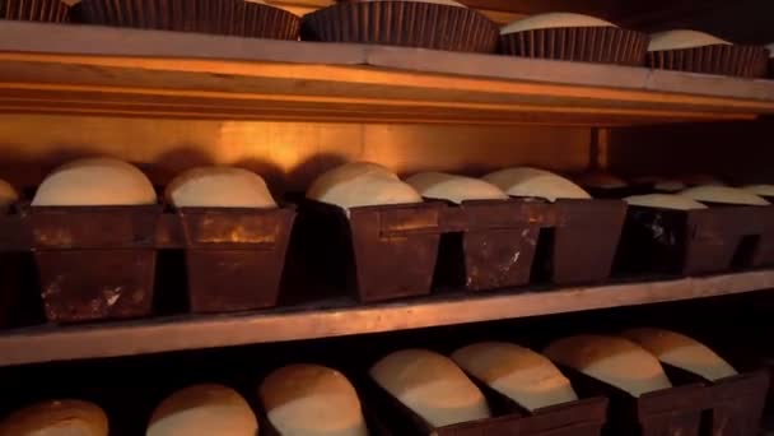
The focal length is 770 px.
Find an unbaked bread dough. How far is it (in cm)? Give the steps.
Location: (516, 374)
Endpoints: (457, 349), (577, 398)
Size in the image = √((577 - 457)² + (398 - 349)²) = 130 px
Physical size ≈ 14.0 cm
Depth = focal length · physical size / size in the image = 770 · 14.0 / 130 = 82.9 cm
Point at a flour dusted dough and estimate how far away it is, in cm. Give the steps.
Location: (611, 362)
Endpoints: (550, 344), (668, 380)
Size in the image = √((668 - 550)² + (380 - 344)²) = 123 px
Physical size ≈ 14.0 cm
Depth = focal length · physical size / size in the image = 770 · 14.0 / 123 = 87.6 cm
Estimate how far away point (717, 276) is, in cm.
84.2
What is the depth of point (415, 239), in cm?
72.1
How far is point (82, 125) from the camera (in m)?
0.895
